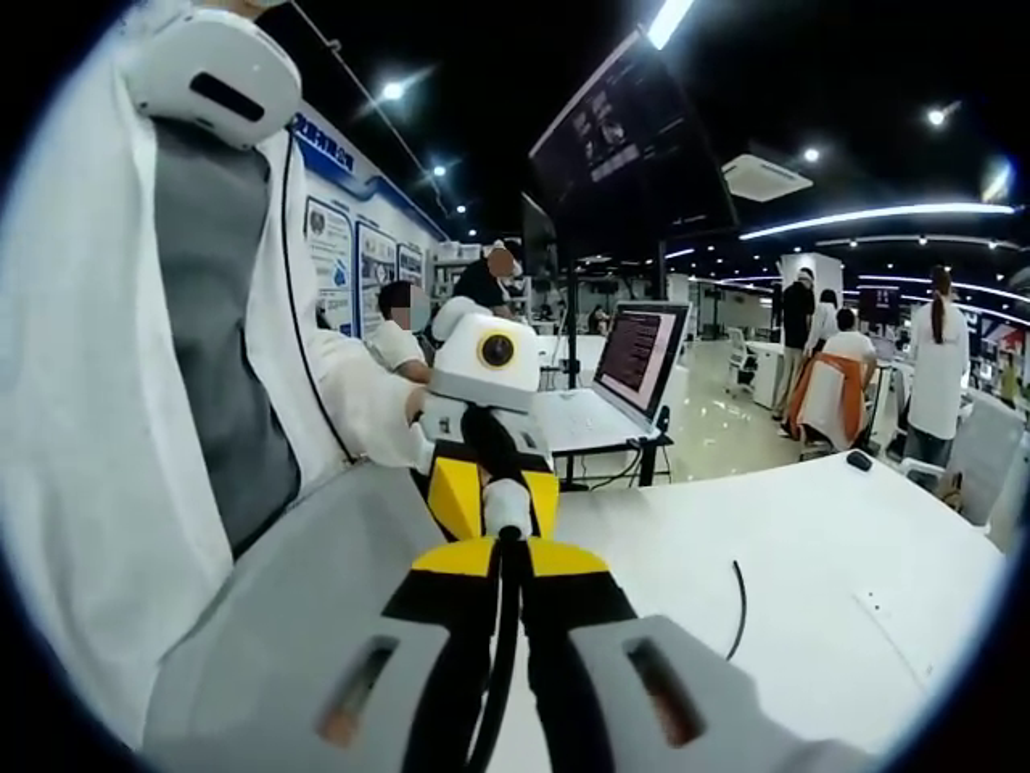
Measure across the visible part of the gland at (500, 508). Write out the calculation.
Actual size ~ 2.1 cm
Opposite edges: (483, 508), (530, 508)
Apparent size = 530 - 483 = 47 px
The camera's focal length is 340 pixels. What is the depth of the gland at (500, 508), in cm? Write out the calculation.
Distance = focal length * actual size / apparent size = 340 * 2.1 / 47 = 15.2 cm
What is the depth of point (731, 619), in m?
0.301
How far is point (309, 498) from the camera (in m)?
0.245
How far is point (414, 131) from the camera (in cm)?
233.5
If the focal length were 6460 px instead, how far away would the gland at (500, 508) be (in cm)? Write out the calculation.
Distance = focal length * actual size / apparent size = 6460 * 2.1 / 47 = 288.6 cm
